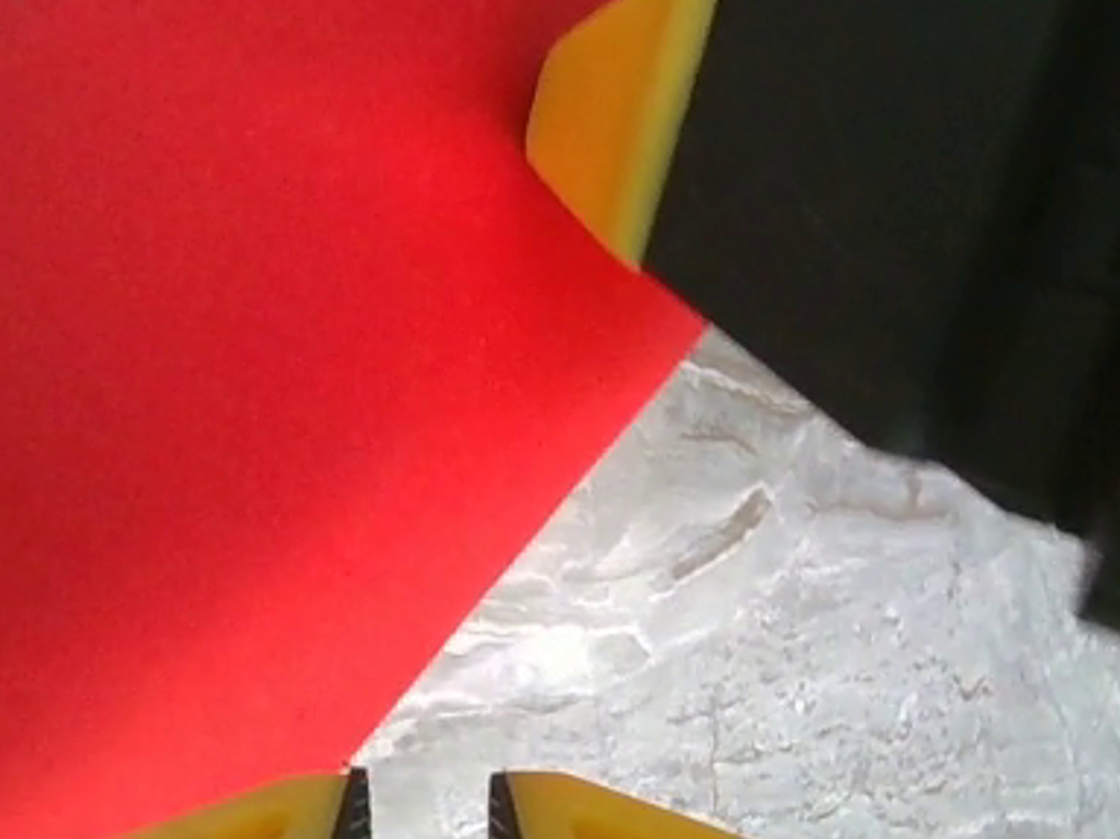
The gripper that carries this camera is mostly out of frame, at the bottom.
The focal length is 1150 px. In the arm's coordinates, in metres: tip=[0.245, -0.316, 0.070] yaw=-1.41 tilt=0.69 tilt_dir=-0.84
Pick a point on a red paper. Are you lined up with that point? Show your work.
Red paper: at (30, 475)
Going straight down, the gripper lands at: (170, 661)
Offset right in the image: about -0.015 m
Offset up in the image: about 0.024 m
Image right, in the arm's axes = (cos(yaw), sin(yaw)) = (cos(-1.41), sin(-1.41)) = (0.160, -0.987)
Image up, in the arm's axes = (-sin(yaw), cos(yaw)) = (0.987, 0.160)
Move = offset right * image right + offset up * image up = -0.015 * (0.160, -0.987) + 0.024 * (0.987, 0.160) = (0.021, 0.019) m
New position = tip + move = (0.245, -0.316) + (0.021, 0.019) = (0.266, -0.297) m
Length of the move = sqrt(0.021^2 + 0.019^2) = 0.028 m
Lined up (within 0.02 m)? 0.028 >= 0.02, so no
